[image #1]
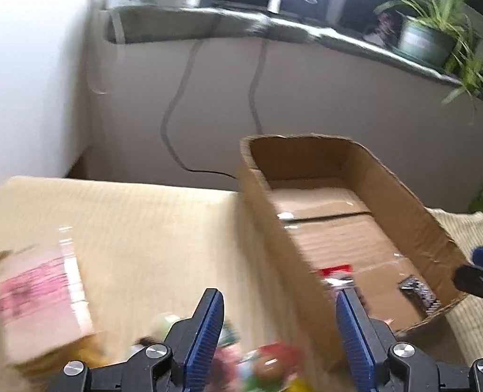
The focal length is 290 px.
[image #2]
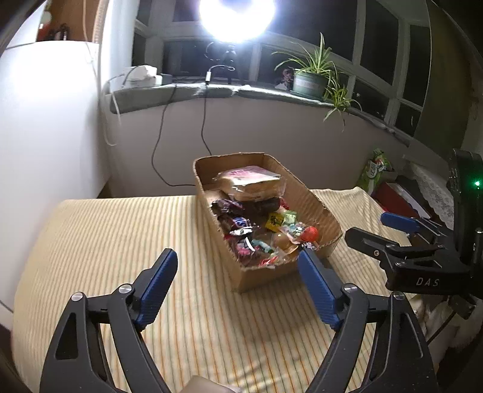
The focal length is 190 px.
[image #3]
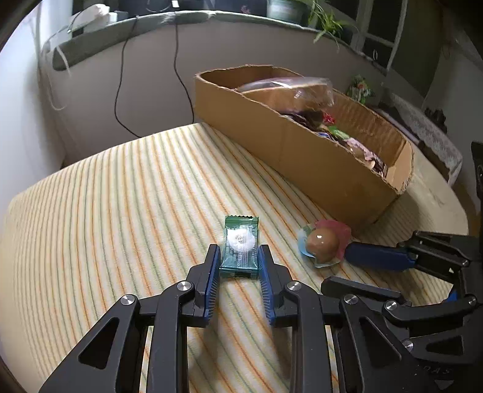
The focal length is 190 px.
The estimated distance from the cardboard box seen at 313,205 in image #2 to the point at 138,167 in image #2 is 23 inches.
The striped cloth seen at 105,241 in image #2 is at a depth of 10 inches.
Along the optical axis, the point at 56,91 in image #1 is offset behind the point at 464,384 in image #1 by 16 inches.
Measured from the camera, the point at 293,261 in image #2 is 8 inches away.
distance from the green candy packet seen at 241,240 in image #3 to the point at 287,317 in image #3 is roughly 3 inches
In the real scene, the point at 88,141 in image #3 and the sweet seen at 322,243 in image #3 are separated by 23 inches, point to point.
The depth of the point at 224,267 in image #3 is 4 inches.
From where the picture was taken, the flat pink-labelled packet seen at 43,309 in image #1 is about 6 inches away.
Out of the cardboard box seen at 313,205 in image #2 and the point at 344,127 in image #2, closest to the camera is the cardboard box seen at 313,205 in image #2.
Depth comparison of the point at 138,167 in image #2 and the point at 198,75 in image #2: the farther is the point at 198,75 in image #2.
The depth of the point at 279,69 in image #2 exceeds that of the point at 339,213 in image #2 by 28 inches.
